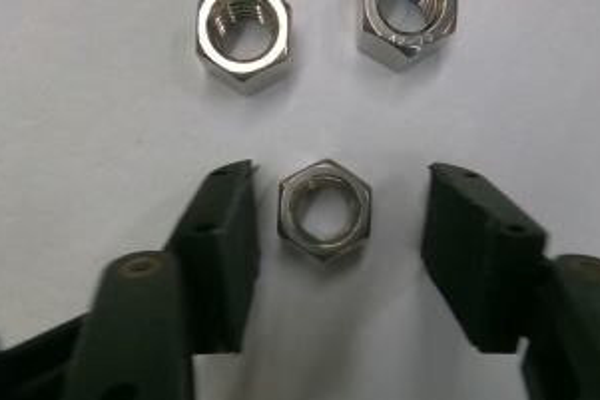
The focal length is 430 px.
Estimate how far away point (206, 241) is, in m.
0.072
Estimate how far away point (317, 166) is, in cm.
9.8
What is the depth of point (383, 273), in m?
0.110
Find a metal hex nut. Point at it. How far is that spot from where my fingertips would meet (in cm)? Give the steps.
Where the fingertips would meet: at (336, 220), depth ≈ 10.8 cm
Metal hex nut: at (254, 74), depth ≈ 9.7 cm
Ahead = object depth - fingertip depth = 9.7 - 10.8 = -1.1 cm
Right of the fingertips ≈ -1.9 cm
Down from the fingertips ≈ -3.2 cm
Distance = sqrt(ahead^2 + right^2 + down^2) = sqrt((-1.1)^2 + (-1.9)^2 + (-3.2)^2) = 3.9 cm
